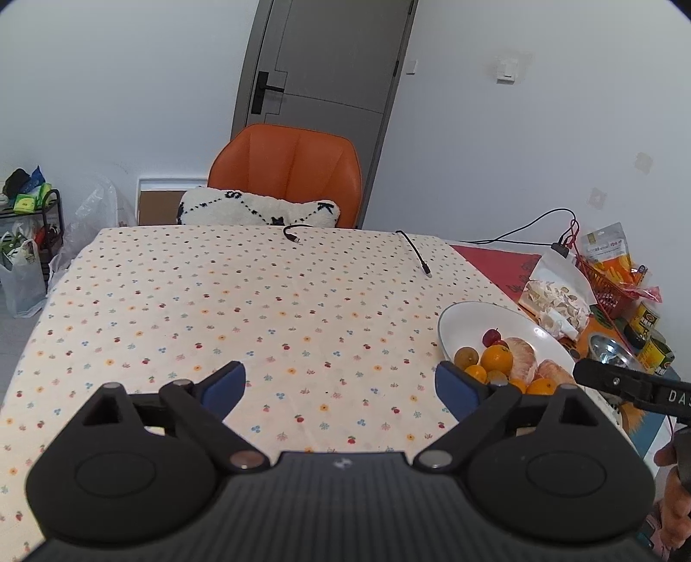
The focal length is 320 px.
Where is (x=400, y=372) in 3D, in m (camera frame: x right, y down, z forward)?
(0.059, 0.085, 0.317)

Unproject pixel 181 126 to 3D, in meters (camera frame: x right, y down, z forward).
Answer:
(-0.812, -0.820, 1.324)

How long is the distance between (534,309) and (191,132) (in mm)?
1634

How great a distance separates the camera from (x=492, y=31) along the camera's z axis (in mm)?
919

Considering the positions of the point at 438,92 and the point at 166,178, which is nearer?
the point at 438,92

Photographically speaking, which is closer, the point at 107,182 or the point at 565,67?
the point at 565,67

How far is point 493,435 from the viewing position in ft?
0.230

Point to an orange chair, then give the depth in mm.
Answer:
[290, 173], 954 mm

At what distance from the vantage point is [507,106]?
0.959 metres

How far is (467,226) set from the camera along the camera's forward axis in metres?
1.230

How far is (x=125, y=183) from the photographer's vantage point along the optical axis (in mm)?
1341

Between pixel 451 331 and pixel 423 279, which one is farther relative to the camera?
pixel 423 279

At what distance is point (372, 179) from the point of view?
1.890 metres

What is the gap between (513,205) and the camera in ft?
3.312

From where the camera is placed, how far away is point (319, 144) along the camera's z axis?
3.049 feet

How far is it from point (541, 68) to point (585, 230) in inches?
23.95

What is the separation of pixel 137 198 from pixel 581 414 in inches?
69.97

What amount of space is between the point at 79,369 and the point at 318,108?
1691 millimetres

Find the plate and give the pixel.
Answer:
(475, 316)
